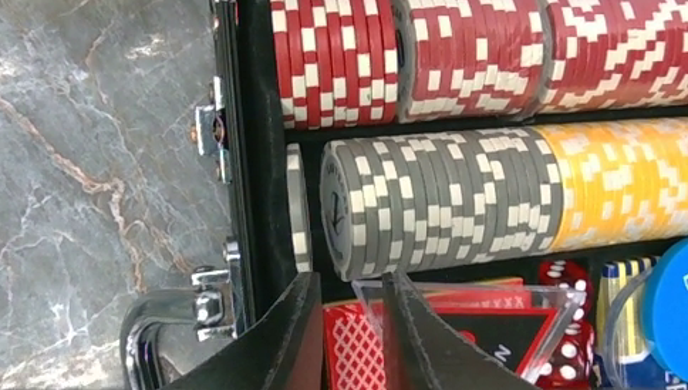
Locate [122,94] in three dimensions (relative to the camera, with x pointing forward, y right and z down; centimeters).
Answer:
(18.7, -6.6, -3.0)

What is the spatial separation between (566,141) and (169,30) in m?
0.123

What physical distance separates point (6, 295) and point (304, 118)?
0.103 meters

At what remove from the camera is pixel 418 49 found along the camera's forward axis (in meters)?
0.159

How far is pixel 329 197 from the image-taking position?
6.68 inches

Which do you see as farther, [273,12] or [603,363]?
[603,363]

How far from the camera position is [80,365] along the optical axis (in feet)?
0.608

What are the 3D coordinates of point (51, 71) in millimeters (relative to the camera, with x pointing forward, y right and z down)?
(182, -85, -36)

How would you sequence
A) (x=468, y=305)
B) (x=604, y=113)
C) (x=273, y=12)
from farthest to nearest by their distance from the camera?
(x=604, y=113) → (x=468, y=305) → (x=273, y=12)

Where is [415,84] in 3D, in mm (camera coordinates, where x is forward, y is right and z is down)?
(164, 19, -29)

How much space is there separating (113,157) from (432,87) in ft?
0.320

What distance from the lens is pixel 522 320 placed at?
17.9 cm

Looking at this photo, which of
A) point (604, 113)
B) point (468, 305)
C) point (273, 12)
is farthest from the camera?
point (604, 113)

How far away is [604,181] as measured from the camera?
17.4 cm

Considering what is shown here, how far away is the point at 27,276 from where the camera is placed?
18.2cm

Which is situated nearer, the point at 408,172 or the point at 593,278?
the point at 408,172

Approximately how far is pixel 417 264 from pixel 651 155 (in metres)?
0.078

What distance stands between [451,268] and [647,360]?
77 millimetres

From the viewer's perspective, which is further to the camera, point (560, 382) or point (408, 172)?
point (560, 382)

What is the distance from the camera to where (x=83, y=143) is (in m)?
0.185

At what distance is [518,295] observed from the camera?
7.05 inches

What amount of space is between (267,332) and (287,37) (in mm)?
79

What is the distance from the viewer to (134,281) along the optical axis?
0.189 m
